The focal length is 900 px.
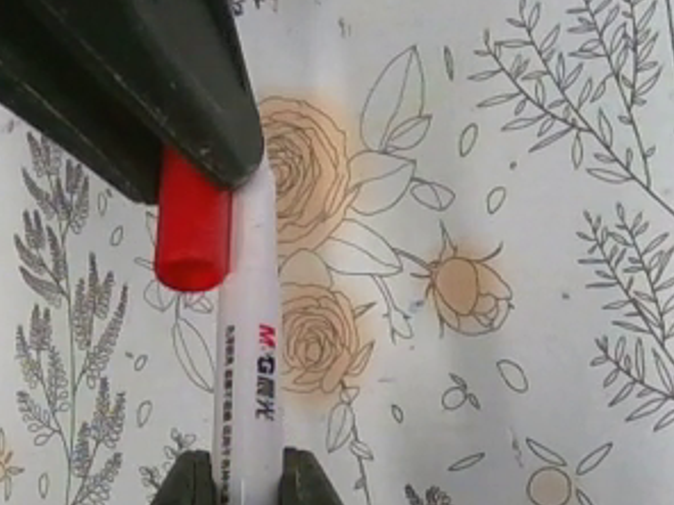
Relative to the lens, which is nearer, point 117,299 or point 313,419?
point 313,419

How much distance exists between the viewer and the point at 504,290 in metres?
0.203

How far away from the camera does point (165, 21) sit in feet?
0.382

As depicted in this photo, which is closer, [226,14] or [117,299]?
[226,14]

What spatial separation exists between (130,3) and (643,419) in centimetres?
13.7

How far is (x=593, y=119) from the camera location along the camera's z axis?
0.668 feet

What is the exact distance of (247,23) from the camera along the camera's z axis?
23.3cm

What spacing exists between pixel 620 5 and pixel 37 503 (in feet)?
0.618

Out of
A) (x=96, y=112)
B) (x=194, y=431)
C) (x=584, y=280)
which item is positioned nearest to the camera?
(x=96, y=112)

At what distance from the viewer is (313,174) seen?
0.728 ft

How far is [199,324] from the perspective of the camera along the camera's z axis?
0.225 metres

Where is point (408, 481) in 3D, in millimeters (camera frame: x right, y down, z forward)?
(16, 53, 203)

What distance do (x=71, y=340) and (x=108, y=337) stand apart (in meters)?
0.012

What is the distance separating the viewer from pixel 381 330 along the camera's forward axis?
21.0cm

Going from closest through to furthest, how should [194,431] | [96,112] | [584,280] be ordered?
[96,112] < [584,280] < [194,431]

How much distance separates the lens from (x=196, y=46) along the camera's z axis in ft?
0.413

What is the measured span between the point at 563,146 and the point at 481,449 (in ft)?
0.226

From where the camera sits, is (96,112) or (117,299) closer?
(96,112)

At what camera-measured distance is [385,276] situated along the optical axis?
8.35 inches

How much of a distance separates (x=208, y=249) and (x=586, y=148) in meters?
0.102

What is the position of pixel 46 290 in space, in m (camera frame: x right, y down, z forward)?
(-0.080, 0.010, 0.241)

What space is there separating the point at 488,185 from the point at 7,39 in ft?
0.402

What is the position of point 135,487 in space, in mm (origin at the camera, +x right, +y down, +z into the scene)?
(-52, 61, 223)
